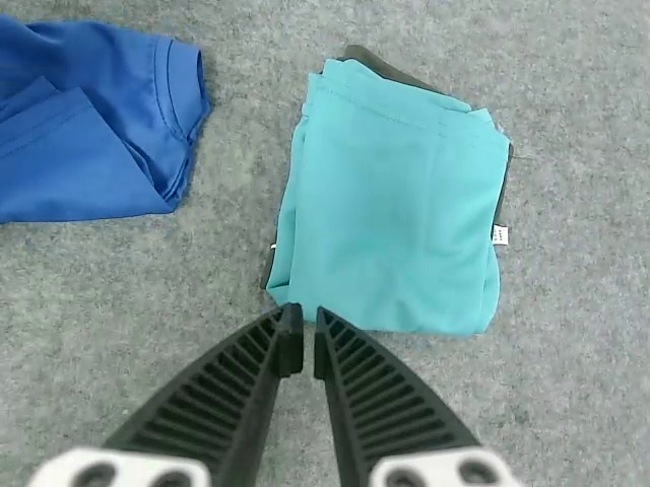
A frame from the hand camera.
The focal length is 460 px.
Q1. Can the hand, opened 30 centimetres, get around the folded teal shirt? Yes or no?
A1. Yes.

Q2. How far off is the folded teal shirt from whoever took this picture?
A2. The camera is 30.2 centimetres from the folded teal shirt.

